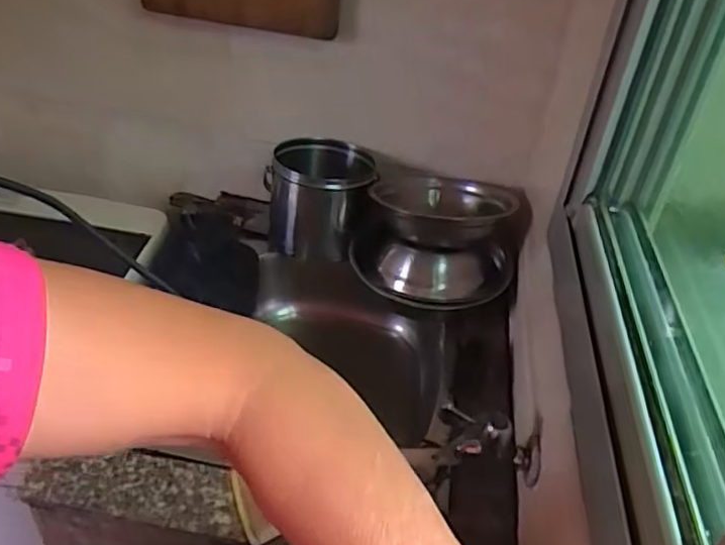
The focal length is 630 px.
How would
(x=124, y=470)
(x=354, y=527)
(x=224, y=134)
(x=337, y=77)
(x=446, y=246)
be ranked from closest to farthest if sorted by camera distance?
1. (x=354, y=527)
2. (x=124, y=470)
3. (x=446, y=246)
4. (x=337, y=77)
5. (x=224, y=134)

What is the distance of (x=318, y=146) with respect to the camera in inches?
38.28

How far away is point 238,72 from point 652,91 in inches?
24.23

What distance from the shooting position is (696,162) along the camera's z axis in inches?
25.61

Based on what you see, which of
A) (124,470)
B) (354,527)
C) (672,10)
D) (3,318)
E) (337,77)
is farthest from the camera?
(337,77)

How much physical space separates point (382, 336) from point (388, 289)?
186mm

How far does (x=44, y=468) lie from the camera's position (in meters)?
0.645

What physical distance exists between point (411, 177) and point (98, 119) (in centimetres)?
55.1

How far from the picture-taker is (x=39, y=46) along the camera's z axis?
3.281 ft

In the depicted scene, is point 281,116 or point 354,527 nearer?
point 354,527

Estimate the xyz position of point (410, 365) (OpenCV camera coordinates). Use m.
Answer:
(0.076, 0.148, 1.001)

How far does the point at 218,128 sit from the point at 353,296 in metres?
0.357

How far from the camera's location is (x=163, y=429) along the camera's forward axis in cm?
27.7

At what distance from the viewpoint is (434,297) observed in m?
0.825

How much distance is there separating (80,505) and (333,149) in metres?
0.600

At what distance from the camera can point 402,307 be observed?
0.842 m

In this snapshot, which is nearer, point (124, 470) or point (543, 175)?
point (124, 470)

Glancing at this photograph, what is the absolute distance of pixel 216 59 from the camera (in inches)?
37.01

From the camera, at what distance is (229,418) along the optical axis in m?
0.285

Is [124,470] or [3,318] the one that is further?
[124,470]

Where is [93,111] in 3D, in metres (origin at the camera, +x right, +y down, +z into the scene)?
(-0.462, -0.277, 1.057)

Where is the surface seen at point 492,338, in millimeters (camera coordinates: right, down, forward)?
(174, 88, 843)

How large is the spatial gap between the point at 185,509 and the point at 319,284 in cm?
44.1
